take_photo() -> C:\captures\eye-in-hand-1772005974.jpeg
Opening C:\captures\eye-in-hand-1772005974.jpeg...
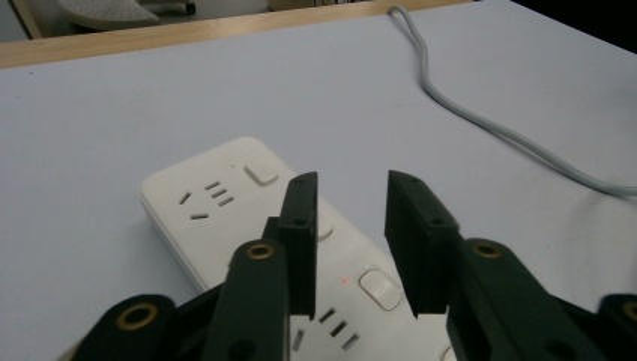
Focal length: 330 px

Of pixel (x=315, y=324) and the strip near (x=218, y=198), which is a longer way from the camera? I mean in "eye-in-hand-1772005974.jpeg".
strip near (x=218, y=198)
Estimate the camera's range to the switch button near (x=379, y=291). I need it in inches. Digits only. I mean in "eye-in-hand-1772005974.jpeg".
5.3
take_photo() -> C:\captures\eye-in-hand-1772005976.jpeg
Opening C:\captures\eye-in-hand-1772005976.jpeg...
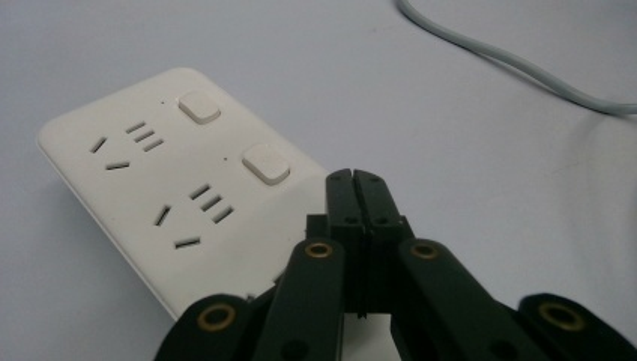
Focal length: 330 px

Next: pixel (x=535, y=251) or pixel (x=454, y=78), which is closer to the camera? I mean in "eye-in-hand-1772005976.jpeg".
pixel (x=535, y=251)
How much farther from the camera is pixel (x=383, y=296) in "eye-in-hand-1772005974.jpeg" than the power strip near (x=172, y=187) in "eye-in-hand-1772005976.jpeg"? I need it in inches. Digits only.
0.8
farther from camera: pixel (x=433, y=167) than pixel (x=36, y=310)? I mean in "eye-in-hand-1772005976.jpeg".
Yes
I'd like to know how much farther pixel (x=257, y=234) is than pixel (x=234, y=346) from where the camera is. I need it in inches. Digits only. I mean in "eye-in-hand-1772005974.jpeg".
3.9
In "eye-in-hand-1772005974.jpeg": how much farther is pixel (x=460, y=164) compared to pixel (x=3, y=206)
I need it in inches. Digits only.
2.8
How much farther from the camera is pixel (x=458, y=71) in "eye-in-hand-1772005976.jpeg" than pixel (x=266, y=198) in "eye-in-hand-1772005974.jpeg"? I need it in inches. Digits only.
2.6
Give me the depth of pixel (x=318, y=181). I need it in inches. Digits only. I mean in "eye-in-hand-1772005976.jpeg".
4.8
